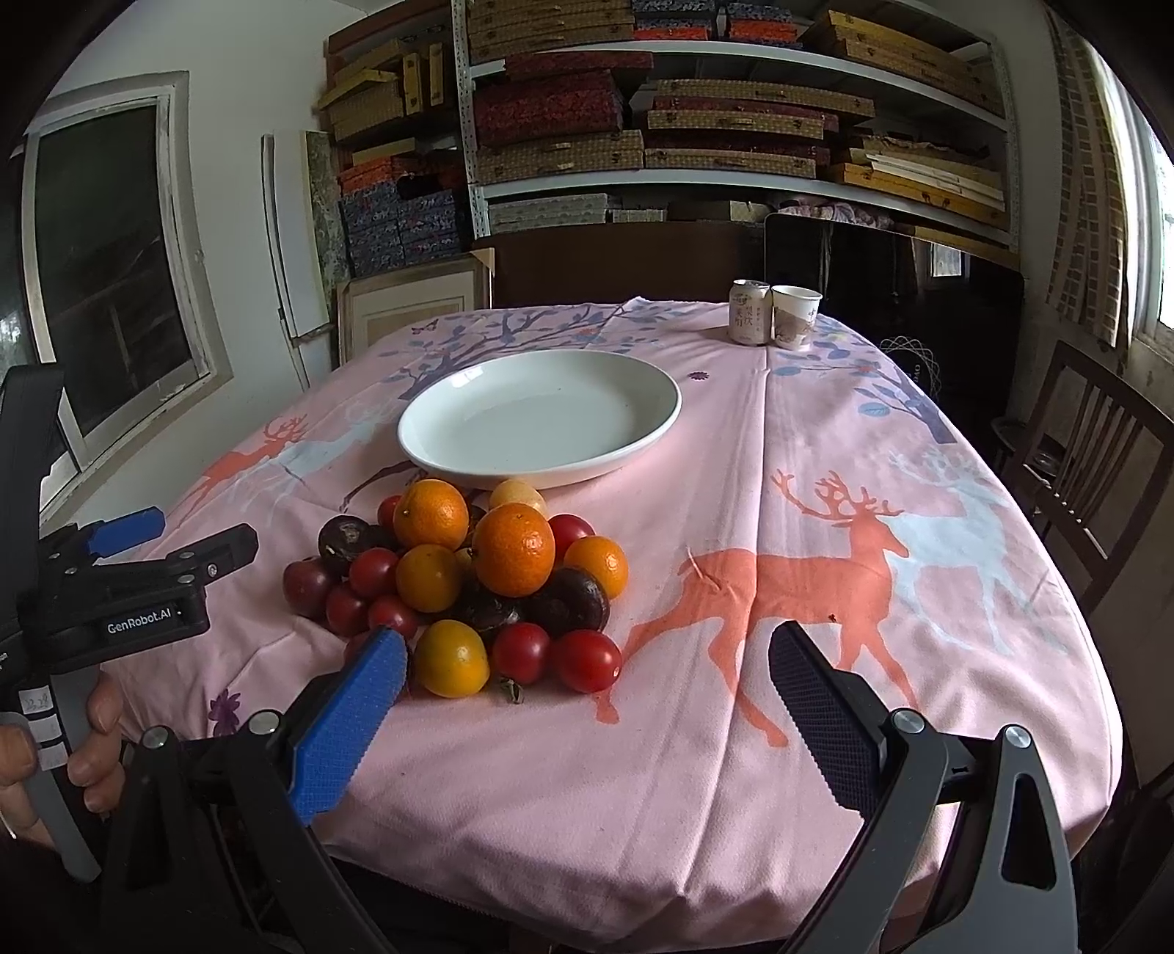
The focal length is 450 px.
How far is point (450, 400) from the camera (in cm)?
45.4
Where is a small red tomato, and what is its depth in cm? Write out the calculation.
Position in the image: (585, 660)
Edge pixels: (551, 661), (621, 661)
Apparent span = 621 - 551 = 70 px
Actual span: about 3.2 cm
Depth = focal length * actual span / apparent span = 450 * 3.2 / 70 = 20.6 cm
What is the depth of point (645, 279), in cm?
128.6
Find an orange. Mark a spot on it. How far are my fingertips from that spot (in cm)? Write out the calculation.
Where the fingertips would meet: pixel (594, 625), depth: about 12.9 cm
Orange: pixel (511, 538), depth: about 20.6 cm
Ahead = object depth - fingertip depth = 20.6 - 12.9 = 7.7 cm
Right of the fingertips: about -3.8 cm
Down from the fingertips: about -1.9 cm
Distance = sqrt(ahead^2 + right^2 + down^2) = sqrt(7.7^2 + (-3.8)^2 + (-1.9)^2) = 8.8 cm
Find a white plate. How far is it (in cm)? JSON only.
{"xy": [548, 419], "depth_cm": 43.1}
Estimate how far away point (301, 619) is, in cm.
23.9
